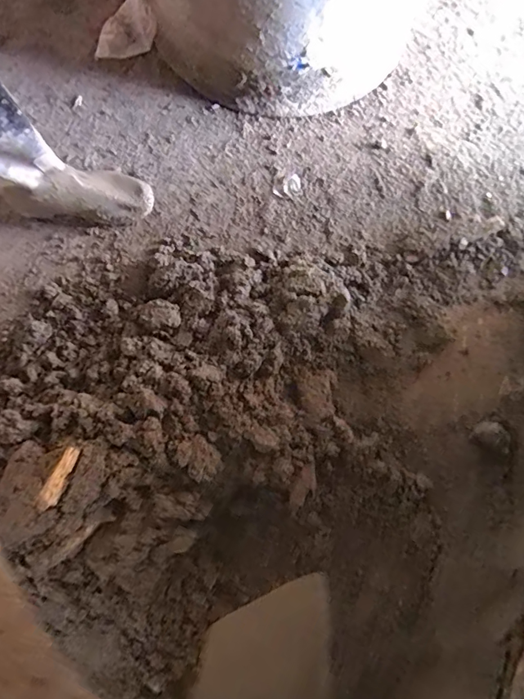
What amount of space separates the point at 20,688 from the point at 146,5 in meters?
1.129

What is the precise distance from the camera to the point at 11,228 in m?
0.869

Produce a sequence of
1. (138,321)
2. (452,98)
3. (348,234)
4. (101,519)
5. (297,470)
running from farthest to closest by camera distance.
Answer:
1. (452,98)
2. (348,234)
3. (138,321)
4. (297,470)
5. (101,519)

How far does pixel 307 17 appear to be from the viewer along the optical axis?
2.428 ft

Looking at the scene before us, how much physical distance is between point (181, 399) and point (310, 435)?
0.723 ft

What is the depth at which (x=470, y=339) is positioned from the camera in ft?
2.780

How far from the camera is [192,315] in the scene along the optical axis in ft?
2.527

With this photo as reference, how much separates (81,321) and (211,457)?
359 millimetres

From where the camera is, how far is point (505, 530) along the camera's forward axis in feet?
2.358

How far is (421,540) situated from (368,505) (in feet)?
0.333

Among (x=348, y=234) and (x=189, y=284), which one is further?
(x=348, y=234)

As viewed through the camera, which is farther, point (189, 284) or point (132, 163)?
point (132, 163)

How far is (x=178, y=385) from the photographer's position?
0.678 metres

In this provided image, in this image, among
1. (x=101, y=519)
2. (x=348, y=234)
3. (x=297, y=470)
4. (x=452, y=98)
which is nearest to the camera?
(x=101, y=519)

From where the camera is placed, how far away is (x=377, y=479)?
0.763m

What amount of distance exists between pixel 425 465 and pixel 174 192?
70.6 centimetres

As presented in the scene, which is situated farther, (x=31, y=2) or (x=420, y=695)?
(x=31, y=2)

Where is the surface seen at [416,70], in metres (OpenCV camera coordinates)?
(0.345, -0.620, 1.011)

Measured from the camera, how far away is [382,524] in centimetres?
75.0

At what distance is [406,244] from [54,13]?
93.0 centimetres

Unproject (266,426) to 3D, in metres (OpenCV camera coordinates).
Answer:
(0.007, 0.122, 0.708)

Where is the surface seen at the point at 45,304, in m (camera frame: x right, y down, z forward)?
(-0.394, -0.081, 0.820)

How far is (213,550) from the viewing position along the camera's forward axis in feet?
2.384
